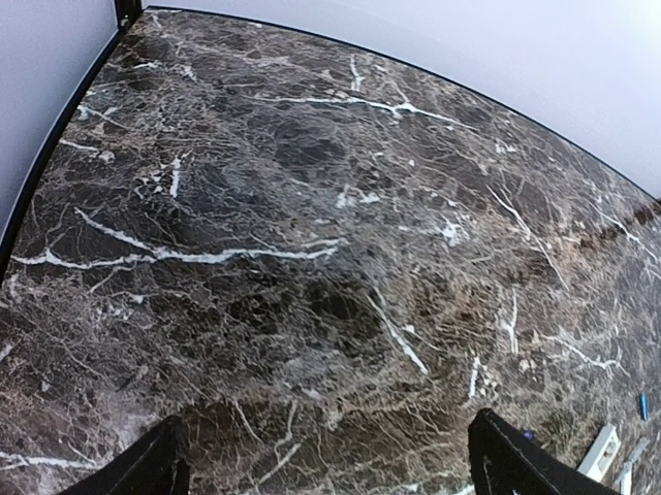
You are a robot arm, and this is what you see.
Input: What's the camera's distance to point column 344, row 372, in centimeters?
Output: 26.4 centimeters
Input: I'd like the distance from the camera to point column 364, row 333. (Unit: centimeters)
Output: 28.0 centimeters
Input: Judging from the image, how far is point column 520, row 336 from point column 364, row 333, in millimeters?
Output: 178 millimeters
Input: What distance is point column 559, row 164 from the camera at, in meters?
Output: 0.454 meters
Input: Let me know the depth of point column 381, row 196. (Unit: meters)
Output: 0.332 meters
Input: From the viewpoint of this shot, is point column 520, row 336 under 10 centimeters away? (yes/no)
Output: no
